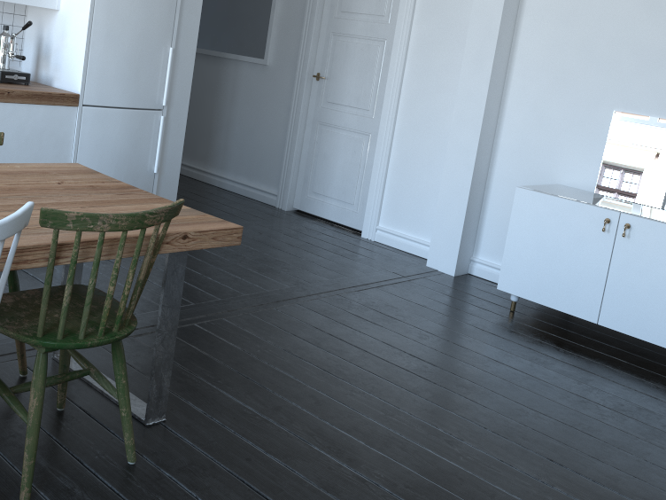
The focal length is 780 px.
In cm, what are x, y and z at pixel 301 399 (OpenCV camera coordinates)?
(-12, 57, 308)

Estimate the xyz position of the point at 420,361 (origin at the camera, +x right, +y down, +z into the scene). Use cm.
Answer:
(40, 50, 368)

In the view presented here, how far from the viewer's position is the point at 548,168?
4.96 metres

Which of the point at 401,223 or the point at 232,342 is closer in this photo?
the point at 232,342

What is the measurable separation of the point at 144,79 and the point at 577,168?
2.71 meters

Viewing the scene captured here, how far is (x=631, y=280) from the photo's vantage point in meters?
4.15

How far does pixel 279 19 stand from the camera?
632cm

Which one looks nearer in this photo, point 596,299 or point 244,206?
point 596,299

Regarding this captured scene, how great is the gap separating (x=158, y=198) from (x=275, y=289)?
5.39 ft

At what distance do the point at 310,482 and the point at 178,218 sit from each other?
924 mm

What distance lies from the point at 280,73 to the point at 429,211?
1823 mm

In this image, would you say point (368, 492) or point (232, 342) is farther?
point (232, 342)

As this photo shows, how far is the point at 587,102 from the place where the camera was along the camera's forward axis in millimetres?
4754

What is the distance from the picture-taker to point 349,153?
19.8 feet

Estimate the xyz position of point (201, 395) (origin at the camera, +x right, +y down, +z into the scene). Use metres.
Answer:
(-0.49, 0.54, 2.97)

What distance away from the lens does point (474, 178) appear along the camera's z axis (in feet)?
16.8

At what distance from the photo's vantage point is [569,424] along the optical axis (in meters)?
3.29

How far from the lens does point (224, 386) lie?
121 inches

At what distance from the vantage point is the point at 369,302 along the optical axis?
173 inches

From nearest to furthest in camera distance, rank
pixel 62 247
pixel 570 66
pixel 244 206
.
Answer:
pixel 62 247, pixel 570 66, pixel 244 206

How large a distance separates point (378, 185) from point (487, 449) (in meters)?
3.08

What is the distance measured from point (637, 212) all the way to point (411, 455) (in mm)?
4445

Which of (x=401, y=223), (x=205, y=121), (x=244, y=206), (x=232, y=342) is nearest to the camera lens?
(x=232, y=342)
